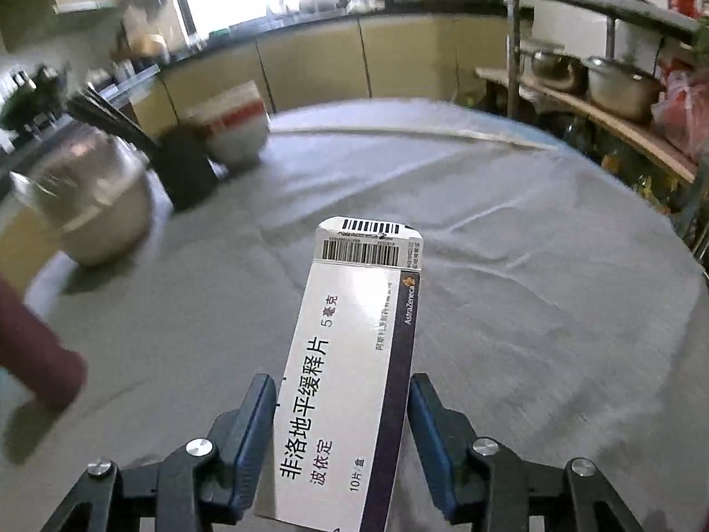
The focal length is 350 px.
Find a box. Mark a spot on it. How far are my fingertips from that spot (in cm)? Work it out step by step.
Where the fingertips would meet: pixel (337, 384), depth ≈ 13.1 cm
Box: pixel (330, 467), depth ≈ 10.0 cm
Forward = object depth − fingertip depth = 10.0 − 13.1 = -3.1 cm
Right of the fingertips ≈ -0.2 cm
Down from the fingertips ≈ 2.0 cm
Total distance = √(forward² + right² + down²) = √((-3.1)² + (-0.2)² + 2.0²) = 3.7 cm
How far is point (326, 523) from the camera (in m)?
0.09
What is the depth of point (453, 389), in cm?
20.6
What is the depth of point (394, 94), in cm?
132.2
